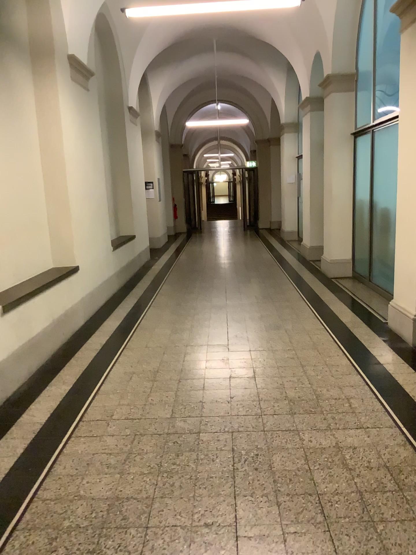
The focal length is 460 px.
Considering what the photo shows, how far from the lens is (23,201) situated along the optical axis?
4395 mm

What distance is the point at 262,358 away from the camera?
4039 mm

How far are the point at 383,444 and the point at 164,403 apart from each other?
1.46 metres

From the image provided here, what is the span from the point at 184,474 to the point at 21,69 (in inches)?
158

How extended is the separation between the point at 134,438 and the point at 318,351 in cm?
197

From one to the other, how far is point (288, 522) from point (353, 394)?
1380 millimetres

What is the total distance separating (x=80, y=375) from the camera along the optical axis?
3852 mm

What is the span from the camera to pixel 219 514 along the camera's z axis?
2.13 m

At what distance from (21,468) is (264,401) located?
1592mm

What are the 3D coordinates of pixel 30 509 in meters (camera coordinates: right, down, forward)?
(-0.86, 1.16, 2.24)

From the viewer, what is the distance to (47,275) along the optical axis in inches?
182

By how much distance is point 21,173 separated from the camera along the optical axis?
14.4 ft

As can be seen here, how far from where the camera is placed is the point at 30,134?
4504 mm

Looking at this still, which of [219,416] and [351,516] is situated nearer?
[351,516]

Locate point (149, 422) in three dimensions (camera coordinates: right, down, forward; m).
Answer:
(-0.38, 0.99, 3.00)

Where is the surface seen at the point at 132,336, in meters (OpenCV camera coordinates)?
(-0.78, 0.67, 4.77)

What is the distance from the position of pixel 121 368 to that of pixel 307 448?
1.85m

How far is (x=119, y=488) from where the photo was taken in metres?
2.35

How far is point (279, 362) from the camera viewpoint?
12.9 ft
